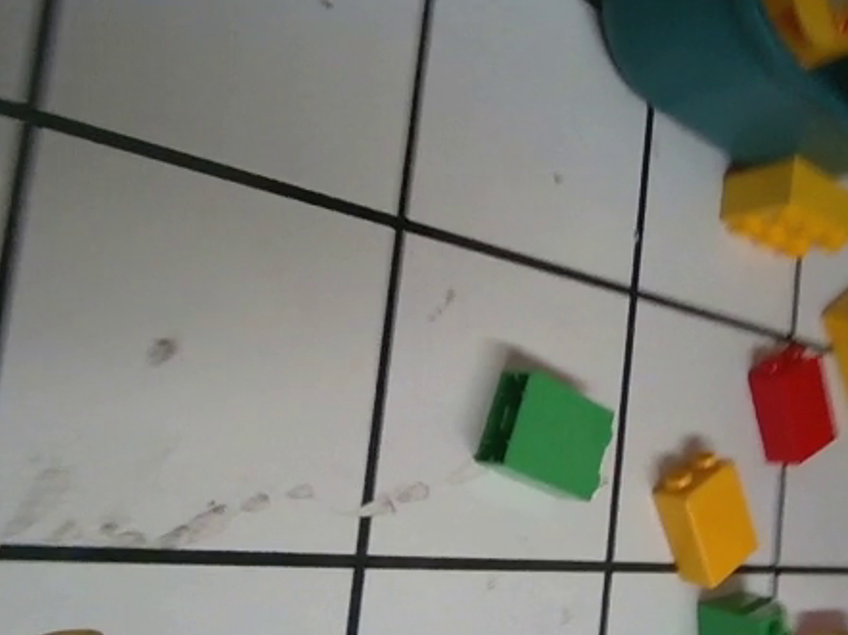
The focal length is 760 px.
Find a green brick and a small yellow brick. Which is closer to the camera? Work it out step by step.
Green brick: at (545, 432), depth ≈ 23.7 cm
Small yellow brick: at (783, 206), depth ≈ 28.3 cm
Compare the depths: 23.7 < 28.3
Closer to the camera: green brick
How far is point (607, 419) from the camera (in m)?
0.251
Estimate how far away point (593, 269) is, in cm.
26.9
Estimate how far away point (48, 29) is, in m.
0.177
